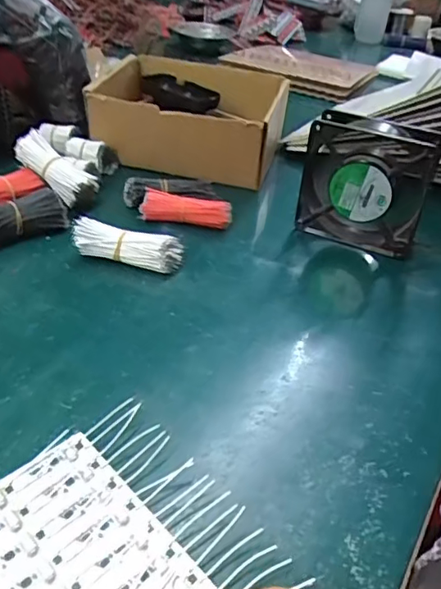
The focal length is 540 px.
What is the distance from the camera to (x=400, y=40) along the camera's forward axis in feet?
5.061

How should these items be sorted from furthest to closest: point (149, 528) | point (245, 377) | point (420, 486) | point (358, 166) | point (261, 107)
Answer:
point (261, 107), point (358, 166), point (245, 377), point (420, 486), point (149, 528)

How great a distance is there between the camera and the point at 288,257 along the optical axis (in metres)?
0.537

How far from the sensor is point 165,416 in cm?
36.0

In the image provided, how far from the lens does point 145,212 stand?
56.7 cm

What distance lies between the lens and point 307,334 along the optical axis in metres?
0.438

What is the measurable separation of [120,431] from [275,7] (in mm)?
1515

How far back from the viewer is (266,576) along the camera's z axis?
0.922 ft

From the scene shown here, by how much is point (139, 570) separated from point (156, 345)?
17.6cm

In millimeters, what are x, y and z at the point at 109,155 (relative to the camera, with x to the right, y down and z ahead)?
(-137, -171, 665)

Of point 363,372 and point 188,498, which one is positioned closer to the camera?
point 188,498

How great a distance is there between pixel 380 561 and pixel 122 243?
1.095ft

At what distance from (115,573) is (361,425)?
7.27 inches

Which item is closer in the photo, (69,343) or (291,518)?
(291,518)

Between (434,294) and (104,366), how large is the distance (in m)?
0.312

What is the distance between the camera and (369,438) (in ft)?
1.181

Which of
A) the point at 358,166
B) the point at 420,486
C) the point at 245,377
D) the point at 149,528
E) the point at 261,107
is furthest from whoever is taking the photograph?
the point at 261,107

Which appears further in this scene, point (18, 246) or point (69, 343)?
point (18, 246)

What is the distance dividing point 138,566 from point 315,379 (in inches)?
7.17

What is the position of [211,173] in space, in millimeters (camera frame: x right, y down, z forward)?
(-12, -150, 671)

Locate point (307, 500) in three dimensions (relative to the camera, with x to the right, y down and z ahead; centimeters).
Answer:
(5.2, 12.3, 32.0)

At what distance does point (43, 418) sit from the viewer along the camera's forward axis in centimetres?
35.7

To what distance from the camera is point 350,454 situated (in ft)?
1.145
